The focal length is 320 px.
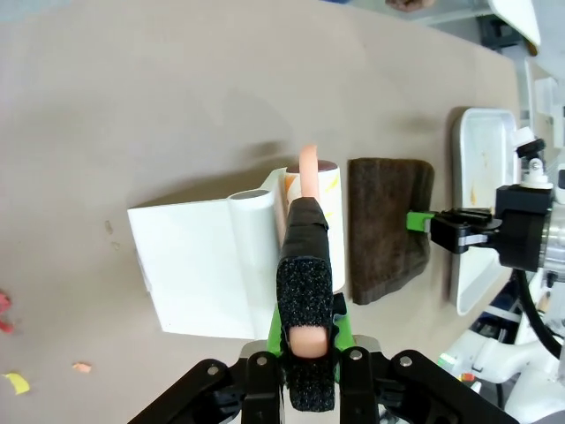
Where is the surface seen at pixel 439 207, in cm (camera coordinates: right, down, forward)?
(23.0, -1.4, 43.3)

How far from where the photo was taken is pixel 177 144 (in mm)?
222

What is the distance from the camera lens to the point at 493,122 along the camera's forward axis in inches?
20.49

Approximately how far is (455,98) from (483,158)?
151 millimetres

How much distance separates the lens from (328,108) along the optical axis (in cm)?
29.2

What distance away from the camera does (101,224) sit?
0.654ft

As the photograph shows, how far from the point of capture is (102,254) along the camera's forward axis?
0.664 feet

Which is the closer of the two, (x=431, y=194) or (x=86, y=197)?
(x=86, y=197)

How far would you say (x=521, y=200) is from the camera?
0.774 ft

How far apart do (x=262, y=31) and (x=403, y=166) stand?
218mm

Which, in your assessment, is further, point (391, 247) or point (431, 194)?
point (431, 194)

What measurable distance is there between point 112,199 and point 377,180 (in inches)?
10.05

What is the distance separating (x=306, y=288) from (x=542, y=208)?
0.840 ft

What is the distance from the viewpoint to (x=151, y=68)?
19.9cm

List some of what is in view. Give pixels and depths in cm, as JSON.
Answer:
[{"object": "white wedge-shaped holder", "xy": [207, 275], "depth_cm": 20.6}, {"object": "lint roller", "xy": [313, 189], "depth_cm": 16.8}]

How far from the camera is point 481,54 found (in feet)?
1.562

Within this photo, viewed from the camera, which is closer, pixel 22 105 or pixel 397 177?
pixel 22 105

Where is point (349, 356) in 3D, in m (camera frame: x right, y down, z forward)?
(0.022, 0.047, 0.099)
